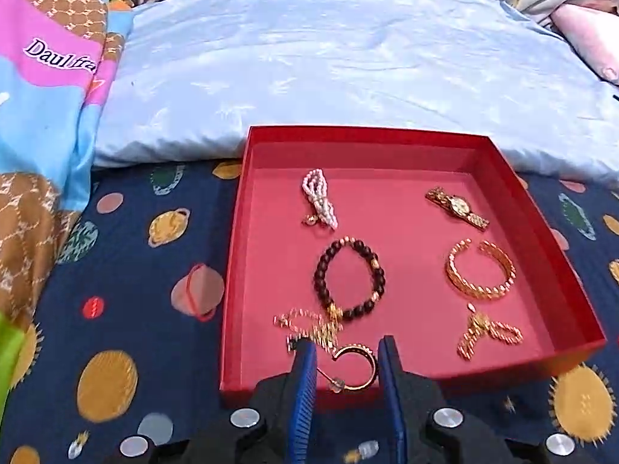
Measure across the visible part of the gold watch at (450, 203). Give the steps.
Actual size ≈ 6.5 cm
Edge pixels: (427, 192), (488, 223)
Size in pixels = sqrt((488 - 427)^2 + (223 - 192)^2) = 68 px
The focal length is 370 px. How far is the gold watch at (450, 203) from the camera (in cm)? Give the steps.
Distance = focal length * actual size / size in pixels = 370 * 6.5 / 68 = 35.4 cm
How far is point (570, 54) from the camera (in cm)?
80.0
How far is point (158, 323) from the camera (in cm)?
23.6
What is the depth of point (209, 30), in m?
0.524
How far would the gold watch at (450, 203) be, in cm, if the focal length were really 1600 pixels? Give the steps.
Distance = focal length * actual size / size in pixels = 1600 * 6.5 / 68 = 152.9 cm
